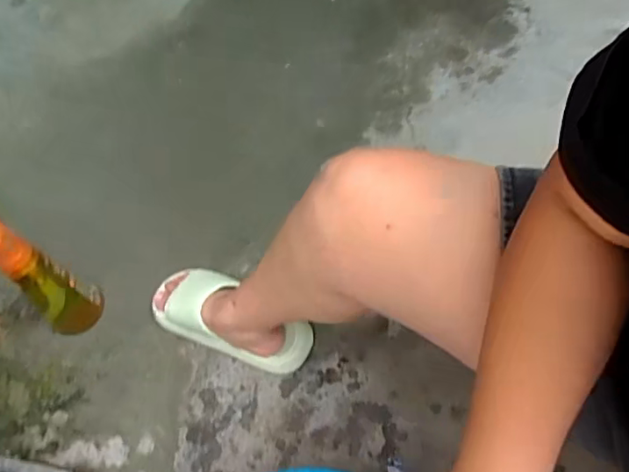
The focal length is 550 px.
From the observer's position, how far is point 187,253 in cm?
102.6

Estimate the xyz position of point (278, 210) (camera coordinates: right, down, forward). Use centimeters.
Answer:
(-6.6, -4.6, 103.3)

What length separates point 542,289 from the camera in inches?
12.96

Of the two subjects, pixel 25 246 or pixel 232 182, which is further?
pixel 232 182

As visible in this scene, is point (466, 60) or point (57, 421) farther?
point (466, 60)

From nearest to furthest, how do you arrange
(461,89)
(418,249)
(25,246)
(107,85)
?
1. (418,249)
2. (25,246)
3. (461,89)
4. (107,85)

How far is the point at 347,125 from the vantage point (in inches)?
42.34

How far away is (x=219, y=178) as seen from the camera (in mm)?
1076

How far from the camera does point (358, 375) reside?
795 mm

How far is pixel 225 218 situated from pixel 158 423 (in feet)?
1.25

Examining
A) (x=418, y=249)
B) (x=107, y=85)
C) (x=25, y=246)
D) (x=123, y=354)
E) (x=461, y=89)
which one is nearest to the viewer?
(x=418, y=249)

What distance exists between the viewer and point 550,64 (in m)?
1.03

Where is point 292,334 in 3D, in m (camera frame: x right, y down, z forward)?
(-0.031, 0.142, 0.796)

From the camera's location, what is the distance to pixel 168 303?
34.13 inches

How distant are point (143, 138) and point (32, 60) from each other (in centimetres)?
36.0

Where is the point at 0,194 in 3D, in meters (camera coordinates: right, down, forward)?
(-0.606, -0.080, 1.087)

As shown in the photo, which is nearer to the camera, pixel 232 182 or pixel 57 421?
pixel 57 421

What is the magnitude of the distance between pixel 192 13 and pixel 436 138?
0.67m

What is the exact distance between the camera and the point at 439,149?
990 millimetres

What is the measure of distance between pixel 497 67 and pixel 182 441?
86.2cm

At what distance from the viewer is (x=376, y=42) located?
3.943 ft

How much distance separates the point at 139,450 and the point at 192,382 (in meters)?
0.12

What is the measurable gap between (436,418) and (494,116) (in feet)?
1.80
